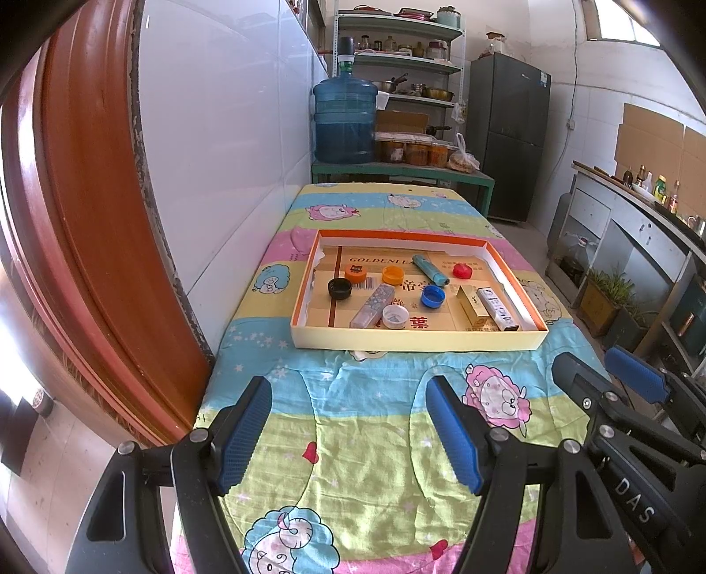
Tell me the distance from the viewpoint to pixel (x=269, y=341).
29.0 centimeters

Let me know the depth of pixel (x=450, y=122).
171.8 centimeters

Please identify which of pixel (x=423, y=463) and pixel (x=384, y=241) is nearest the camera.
Pixel (x=423, y=463)

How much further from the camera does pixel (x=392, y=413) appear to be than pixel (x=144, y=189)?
7.9 centimeters

